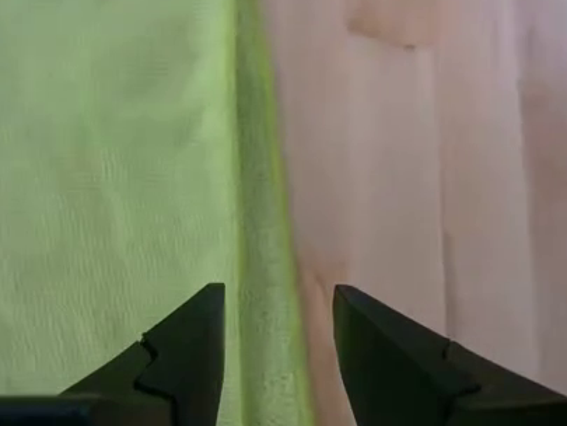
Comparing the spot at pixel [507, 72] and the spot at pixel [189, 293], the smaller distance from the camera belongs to the spot at pixel [189, 293].
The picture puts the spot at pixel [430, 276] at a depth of 7.3 inches.
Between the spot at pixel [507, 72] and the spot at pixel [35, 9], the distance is 7.8 inches.
